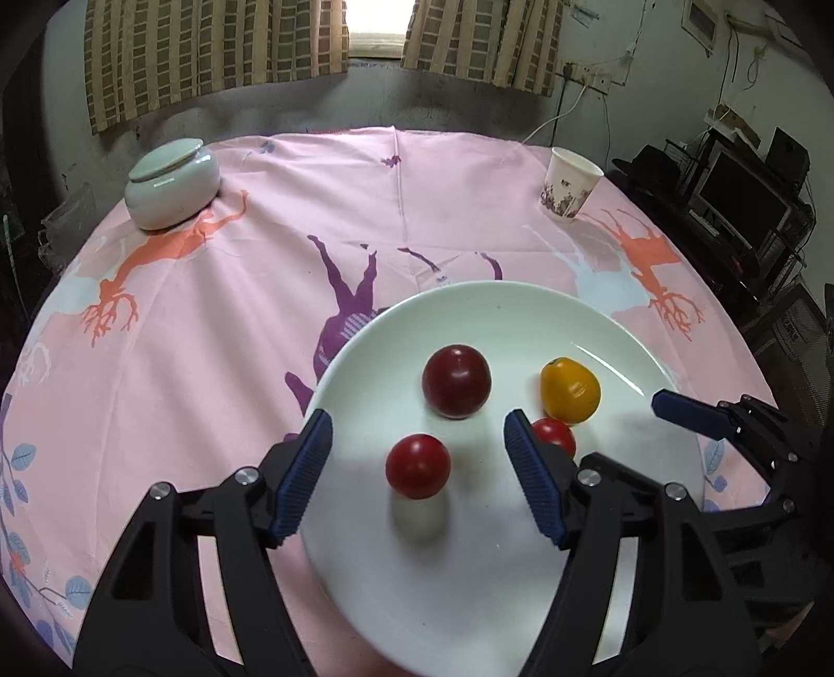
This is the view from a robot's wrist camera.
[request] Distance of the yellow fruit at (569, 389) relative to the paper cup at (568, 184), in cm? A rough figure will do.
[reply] Best guess: 28 centimetres.
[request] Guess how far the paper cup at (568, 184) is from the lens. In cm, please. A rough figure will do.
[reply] The depth is 32 centimetres.
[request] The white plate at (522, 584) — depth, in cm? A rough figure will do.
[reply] The white plate at (522, 584) sits about 12 centimetres away.
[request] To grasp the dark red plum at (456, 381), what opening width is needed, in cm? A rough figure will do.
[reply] 4 centimetres
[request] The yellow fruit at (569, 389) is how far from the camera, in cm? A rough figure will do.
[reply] 17 centimetres, roughly.
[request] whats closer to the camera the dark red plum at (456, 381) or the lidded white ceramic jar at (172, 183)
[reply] The dark red plum is the nearer one.
